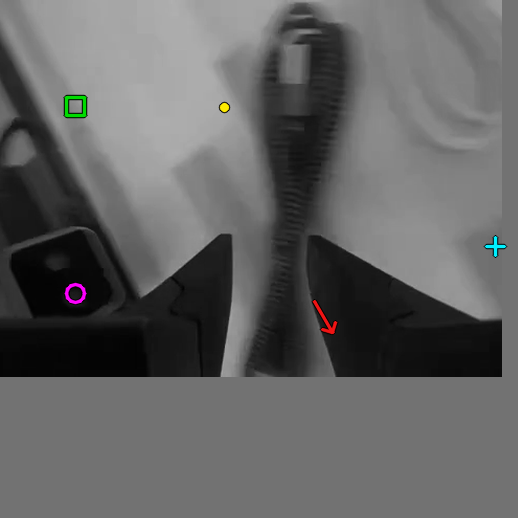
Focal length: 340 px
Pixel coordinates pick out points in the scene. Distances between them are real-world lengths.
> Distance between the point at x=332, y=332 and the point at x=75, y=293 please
0.134 m
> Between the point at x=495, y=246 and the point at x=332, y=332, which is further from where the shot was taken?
the point at x=495, y=246
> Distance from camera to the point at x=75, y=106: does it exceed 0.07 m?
yes
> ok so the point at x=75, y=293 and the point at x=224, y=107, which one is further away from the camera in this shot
the point at x=75, y=293
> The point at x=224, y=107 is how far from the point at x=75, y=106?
0.086 m
